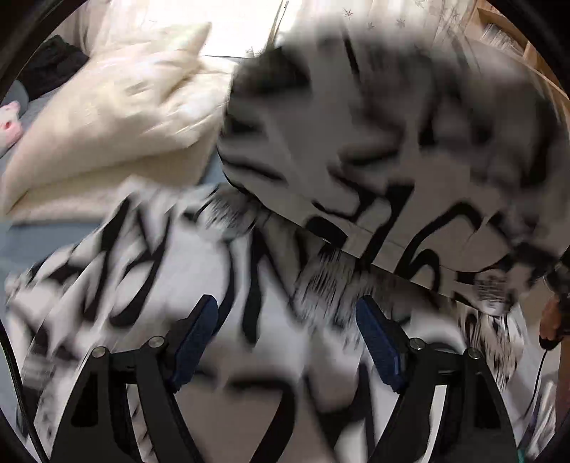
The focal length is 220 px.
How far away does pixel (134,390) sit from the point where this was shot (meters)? 0.084 m.
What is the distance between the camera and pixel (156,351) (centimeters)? 6.1 cm.
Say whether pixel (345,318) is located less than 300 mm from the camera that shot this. Yep.
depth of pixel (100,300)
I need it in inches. 4.4 in.
